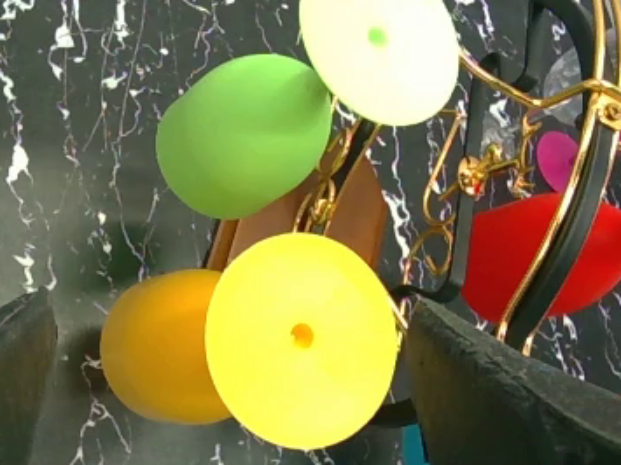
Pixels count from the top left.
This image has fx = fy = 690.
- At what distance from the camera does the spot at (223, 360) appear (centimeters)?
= 22.7
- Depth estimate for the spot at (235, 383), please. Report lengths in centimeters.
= 22.7
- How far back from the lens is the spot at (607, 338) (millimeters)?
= 706
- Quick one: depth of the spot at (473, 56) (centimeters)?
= 72.9
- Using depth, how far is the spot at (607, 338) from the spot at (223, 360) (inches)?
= 22.8
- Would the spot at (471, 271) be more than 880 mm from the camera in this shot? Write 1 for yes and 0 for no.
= 0
